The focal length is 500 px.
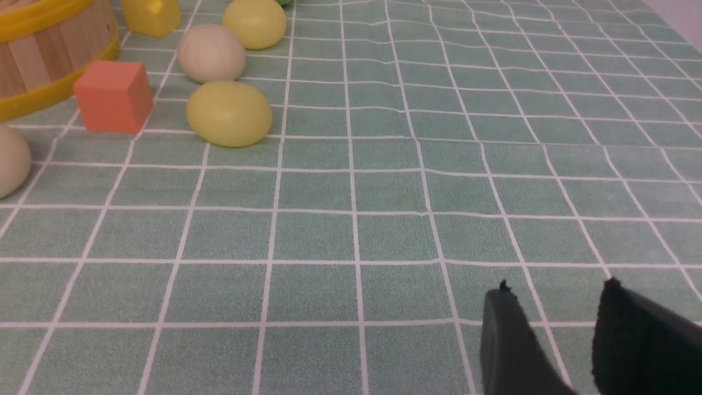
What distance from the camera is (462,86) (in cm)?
42.6

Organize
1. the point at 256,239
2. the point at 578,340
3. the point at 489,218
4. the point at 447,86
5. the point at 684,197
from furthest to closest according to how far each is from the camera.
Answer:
the point at 447,86 > the point at 684,197 > the point at 489,218 > the point at 256,239 > the point at 578,340

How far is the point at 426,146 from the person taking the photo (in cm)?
36.1

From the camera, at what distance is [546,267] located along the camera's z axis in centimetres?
28.5

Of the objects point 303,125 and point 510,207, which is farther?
point 303,125

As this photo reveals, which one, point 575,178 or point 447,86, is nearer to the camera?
point 575,178

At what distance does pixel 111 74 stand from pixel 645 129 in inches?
15.65

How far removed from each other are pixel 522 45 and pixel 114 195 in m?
0.39

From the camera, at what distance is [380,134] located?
1.208 ft

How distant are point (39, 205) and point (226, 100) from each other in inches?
4.95

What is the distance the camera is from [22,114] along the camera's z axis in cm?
34.9

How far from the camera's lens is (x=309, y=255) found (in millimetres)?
278

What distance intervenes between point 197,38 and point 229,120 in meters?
0.10

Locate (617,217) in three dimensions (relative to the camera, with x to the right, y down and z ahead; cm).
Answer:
(16.3, 0.7, 31.9)

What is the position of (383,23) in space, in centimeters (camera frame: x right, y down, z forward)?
(2.2, -18.5, 50.5)

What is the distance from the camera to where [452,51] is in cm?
47.1

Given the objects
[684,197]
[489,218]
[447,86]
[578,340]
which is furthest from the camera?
[447,86]

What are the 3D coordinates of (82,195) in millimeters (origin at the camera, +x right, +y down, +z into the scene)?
(-167, -7, 299)

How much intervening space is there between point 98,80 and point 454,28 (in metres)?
0.34

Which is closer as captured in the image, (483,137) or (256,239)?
(256,239)

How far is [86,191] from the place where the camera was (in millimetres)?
301

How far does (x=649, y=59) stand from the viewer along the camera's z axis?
0.49m

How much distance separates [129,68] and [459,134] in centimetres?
23.8
